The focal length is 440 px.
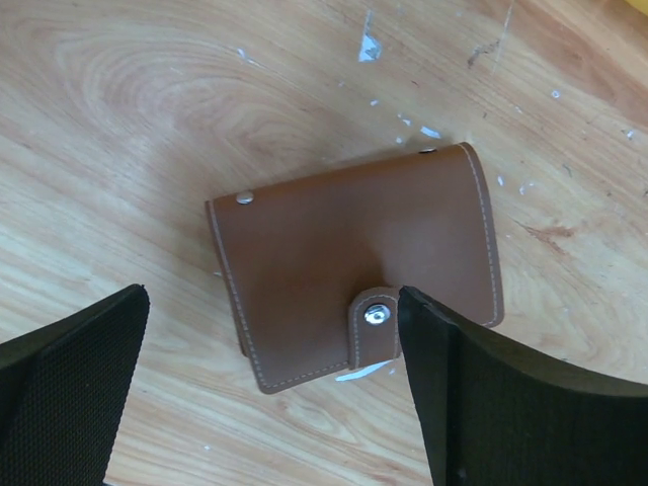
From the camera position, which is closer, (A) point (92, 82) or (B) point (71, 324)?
(B) point (71, 324)

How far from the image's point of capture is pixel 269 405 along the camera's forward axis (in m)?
0.200

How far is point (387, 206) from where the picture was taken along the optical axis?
0.166 metres

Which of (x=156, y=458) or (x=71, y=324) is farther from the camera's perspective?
(x=156, y=458)

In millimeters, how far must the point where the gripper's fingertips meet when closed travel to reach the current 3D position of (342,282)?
31

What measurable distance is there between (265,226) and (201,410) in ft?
0.315

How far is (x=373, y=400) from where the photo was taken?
0.684 feet

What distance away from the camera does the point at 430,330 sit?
0.118 metres

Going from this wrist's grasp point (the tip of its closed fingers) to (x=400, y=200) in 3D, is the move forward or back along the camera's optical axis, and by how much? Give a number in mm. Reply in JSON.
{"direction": "forward", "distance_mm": 18}

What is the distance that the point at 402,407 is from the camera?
21.2cm

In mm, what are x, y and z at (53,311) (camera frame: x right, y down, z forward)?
(-112, 28, 171)

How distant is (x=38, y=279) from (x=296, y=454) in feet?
0.460

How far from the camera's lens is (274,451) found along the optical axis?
0.679 feet

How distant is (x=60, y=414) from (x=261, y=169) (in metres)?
0.110

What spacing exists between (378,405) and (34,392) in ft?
0.528

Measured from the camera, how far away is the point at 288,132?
0.555ft

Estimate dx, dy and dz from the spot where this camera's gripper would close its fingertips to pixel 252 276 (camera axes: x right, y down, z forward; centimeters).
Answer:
(-0.9, -0.6, 1.3)

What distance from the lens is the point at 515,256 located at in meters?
0.201

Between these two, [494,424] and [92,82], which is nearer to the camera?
[494,424]

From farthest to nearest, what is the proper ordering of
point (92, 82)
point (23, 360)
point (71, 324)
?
point (92, 82) → point (71, 324) → point (23, 360)

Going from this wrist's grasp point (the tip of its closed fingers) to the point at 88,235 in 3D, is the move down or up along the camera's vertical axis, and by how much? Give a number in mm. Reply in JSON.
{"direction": "up", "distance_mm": 22}

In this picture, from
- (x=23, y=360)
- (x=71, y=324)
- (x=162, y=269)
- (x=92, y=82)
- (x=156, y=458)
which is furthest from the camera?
(x=156, y=458)

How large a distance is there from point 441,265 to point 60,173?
0.151 m

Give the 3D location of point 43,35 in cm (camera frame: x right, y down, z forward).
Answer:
(-10.0, -7.4, 14.5)

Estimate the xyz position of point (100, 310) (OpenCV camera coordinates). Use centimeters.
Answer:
(-6.1, 1.8, 11.3)

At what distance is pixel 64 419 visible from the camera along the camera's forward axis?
3.56 inches

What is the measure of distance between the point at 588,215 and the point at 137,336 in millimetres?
194
